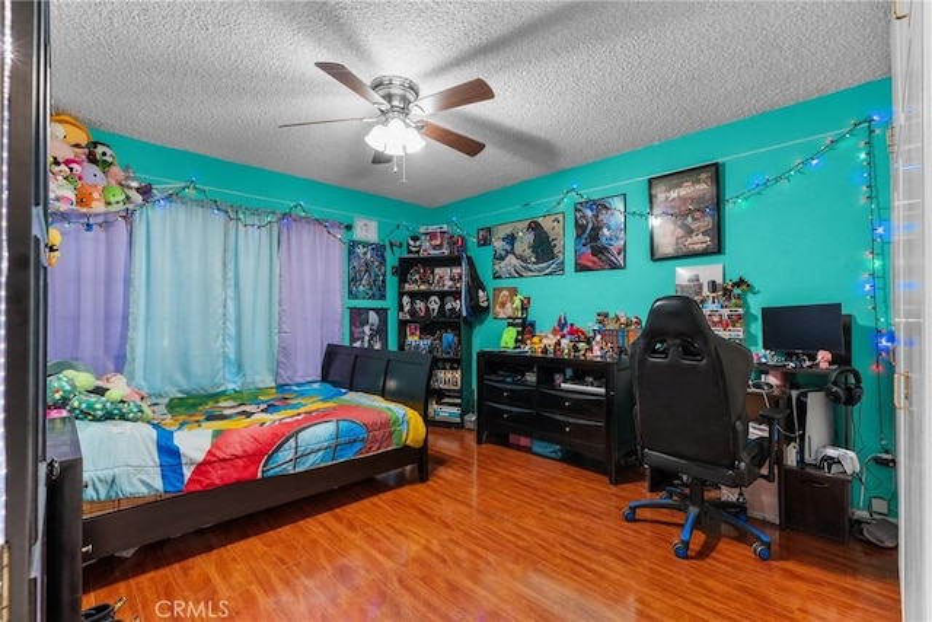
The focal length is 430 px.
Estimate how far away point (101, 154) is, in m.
3.06
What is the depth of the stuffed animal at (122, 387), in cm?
267.7
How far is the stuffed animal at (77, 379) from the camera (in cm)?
235.2
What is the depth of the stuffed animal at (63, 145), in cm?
277.8
